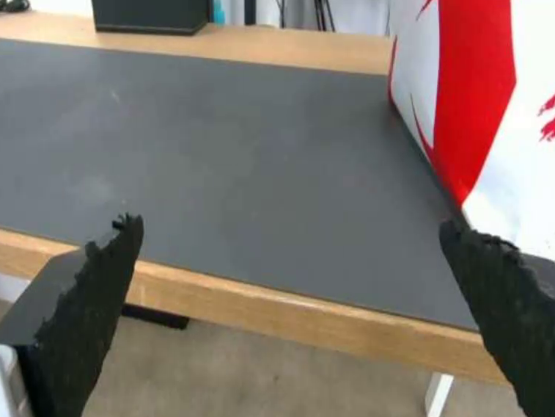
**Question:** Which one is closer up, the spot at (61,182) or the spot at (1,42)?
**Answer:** The spot at (61,182), I think.

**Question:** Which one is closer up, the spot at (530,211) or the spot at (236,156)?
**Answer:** The spot at (530,211), I think.

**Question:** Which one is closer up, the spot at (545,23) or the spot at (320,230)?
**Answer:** The spot at (545,23), I think.

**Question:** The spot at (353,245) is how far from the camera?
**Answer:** Approximately 27.2 cm.

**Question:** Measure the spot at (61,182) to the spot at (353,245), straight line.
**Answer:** 25.1 cm

